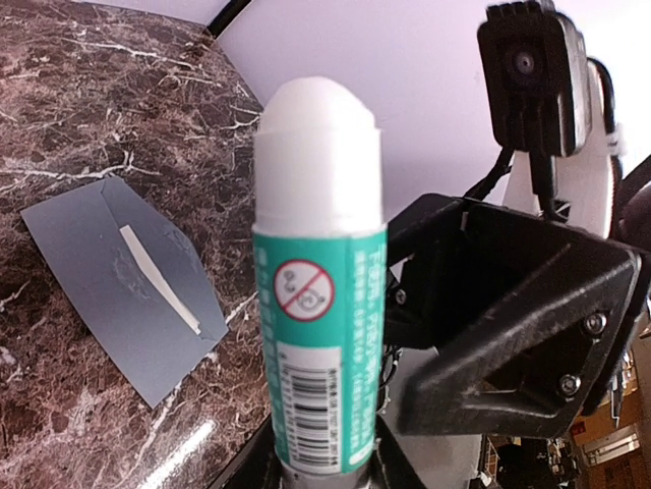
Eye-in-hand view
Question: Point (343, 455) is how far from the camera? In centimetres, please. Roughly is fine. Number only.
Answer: 6

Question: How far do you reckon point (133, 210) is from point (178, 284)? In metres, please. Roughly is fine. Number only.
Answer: 0.10

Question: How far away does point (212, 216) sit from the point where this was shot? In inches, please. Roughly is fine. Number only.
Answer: 17

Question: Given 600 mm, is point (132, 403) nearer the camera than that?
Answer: Yes

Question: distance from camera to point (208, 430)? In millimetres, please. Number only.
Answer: 295

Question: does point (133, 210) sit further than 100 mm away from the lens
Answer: Yes

